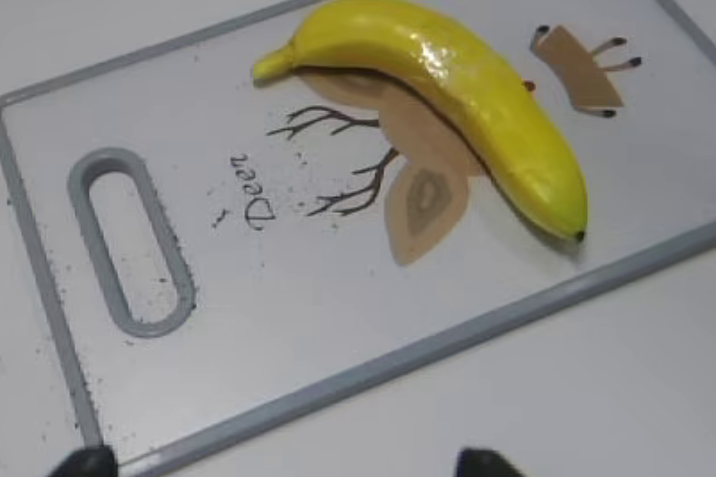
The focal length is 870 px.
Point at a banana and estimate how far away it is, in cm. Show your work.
Position in the image: (404, 40)
Edge pixels: (302, 23), (578, 165)
Apparent size = √((578 - 302)² + (165 - 23)²) = 310 px
True size ≈ 15.0 cm
Distance from the camera = focal length × true size / apparent size = 870 × 15.0 / 310 = 42.1 cm
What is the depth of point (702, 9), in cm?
45.1
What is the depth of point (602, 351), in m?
0.375
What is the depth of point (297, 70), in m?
0.457
